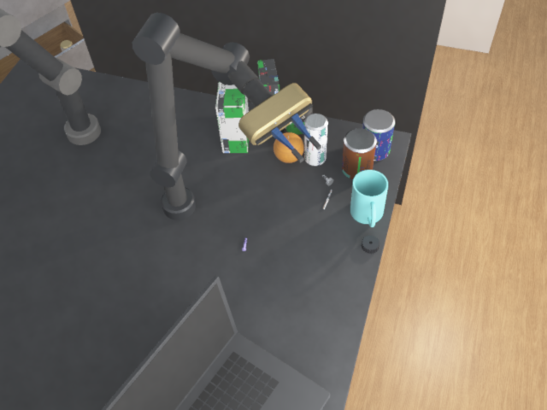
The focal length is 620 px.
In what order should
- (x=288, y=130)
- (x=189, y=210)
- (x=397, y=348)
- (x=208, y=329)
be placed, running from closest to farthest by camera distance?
(x=208, y=329) < (x=189, y=210) < (x=288, y=130) < (x=397, y=348)

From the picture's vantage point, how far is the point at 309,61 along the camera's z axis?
6.208ft

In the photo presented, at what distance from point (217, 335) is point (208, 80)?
1132 millimetres

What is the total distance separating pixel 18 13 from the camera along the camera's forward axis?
2.438 m

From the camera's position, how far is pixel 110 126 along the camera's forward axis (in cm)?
162.7

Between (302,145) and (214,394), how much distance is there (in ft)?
2.036

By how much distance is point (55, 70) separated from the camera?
4.597 feet

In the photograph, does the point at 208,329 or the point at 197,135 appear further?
the point at 197,135

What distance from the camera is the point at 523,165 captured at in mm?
2402

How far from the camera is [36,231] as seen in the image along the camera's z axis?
1438 mm

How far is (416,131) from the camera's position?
1990mm

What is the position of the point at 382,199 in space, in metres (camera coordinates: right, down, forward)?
(0.238, -0.012, 1.355)

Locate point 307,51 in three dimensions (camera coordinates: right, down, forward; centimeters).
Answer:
(10.1, -46.1, 186.3)

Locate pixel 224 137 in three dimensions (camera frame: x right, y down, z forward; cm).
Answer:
(-12.0, -16.3, 151.3)

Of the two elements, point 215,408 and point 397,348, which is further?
point 397,348

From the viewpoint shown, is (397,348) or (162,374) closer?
(162,374)

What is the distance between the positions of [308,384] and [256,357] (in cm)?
11.4

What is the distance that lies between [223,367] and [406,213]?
1260 mm

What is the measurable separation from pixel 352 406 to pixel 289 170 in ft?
2.658

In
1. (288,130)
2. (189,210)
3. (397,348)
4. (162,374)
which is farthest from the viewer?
(397,348)

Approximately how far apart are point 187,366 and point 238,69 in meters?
0.577

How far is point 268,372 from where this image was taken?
3.957 feet

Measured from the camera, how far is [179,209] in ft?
4.648
